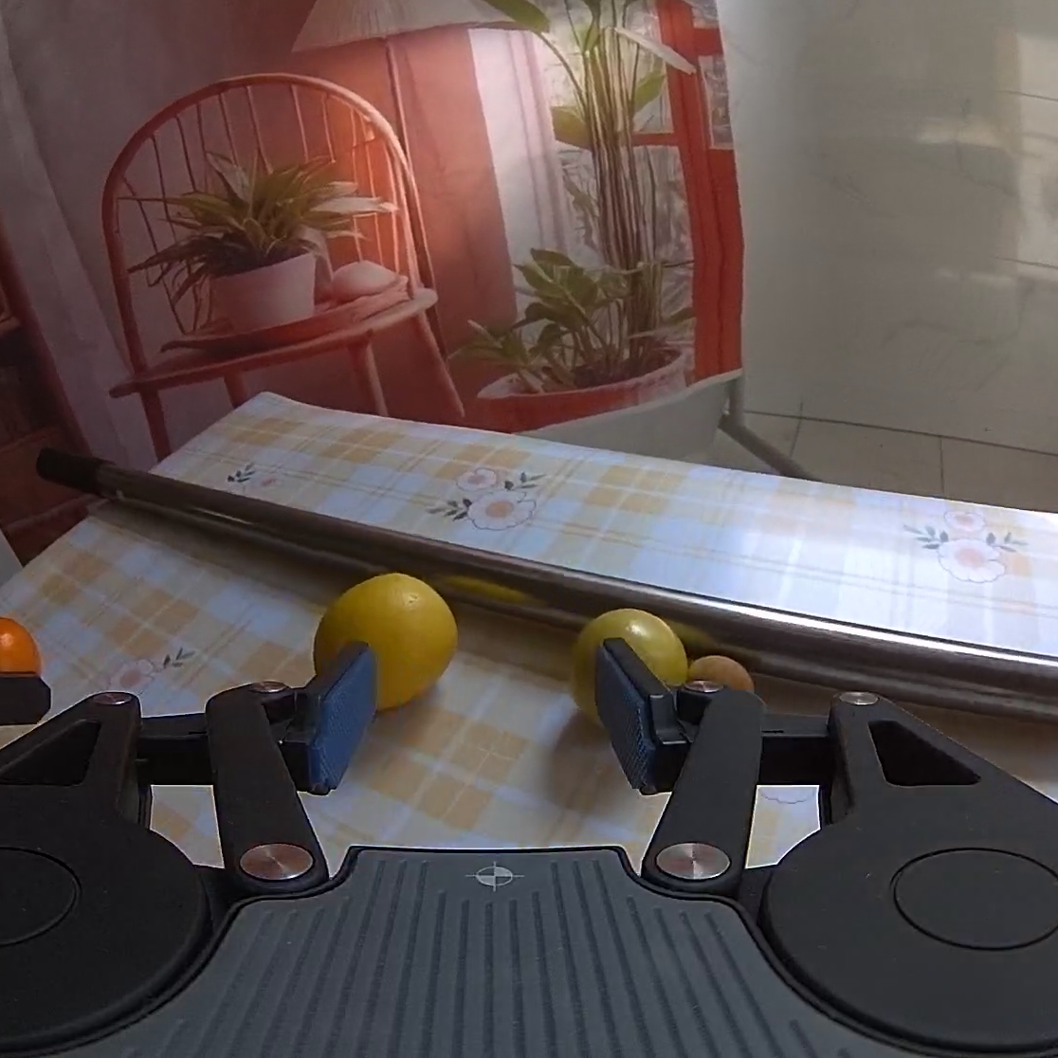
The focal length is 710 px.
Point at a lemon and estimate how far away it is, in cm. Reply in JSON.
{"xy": [394, 614], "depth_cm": 28.4}
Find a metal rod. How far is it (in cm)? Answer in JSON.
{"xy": [784, 645], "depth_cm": 26.1}
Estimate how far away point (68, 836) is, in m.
0.053
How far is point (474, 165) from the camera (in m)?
0.870
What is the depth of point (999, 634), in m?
0.258
